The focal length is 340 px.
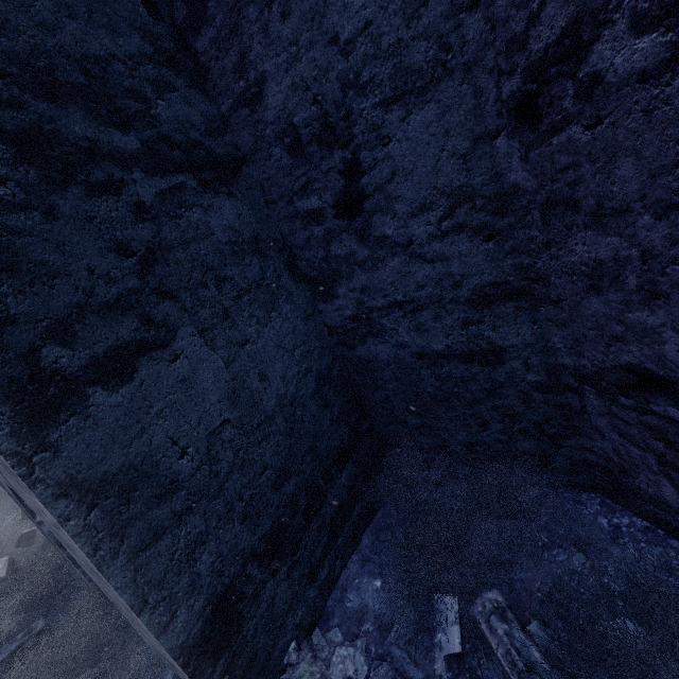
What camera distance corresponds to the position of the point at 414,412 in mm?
3404

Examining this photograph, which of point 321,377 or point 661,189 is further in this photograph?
point 321,377

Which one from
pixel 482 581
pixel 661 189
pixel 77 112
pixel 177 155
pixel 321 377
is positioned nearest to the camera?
pixel 661 189

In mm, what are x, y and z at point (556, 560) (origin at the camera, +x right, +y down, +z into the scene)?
(1543, 1573, 2414)

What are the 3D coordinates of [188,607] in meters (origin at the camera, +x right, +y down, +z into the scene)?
(-0.91, 1.62, 2.05)

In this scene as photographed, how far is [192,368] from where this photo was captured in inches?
92.4

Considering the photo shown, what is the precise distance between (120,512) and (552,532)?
2870mm

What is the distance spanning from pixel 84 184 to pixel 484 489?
3587mm

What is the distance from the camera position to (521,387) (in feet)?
8.81

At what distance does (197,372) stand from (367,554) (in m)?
2.25

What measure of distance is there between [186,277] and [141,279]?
0.30 m

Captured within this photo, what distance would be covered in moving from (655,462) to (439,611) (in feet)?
5.54

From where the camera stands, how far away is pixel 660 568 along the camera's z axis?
1.93 m

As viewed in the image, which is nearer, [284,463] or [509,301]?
[509,301]

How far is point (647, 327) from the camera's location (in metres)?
1.74

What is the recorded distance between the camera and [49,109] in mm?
1996

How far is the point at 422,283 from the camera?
8.93 ft

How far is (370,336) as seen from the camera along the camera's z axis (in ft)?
10.7

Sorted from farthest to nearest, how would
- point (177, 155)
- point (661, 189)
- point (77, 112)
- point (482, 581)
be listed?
point (177, 155) → point (482, 581) → point (77, 112) → point (661, 189)

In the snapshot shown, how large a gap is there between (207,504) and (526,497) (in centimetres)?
235

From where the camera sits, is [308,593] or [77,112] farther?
[308,593]

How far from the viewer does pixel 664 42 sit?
1230 millimetres

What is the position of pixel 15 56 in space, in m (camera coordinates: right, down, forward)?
(-1.83, -1.60, 1.92)
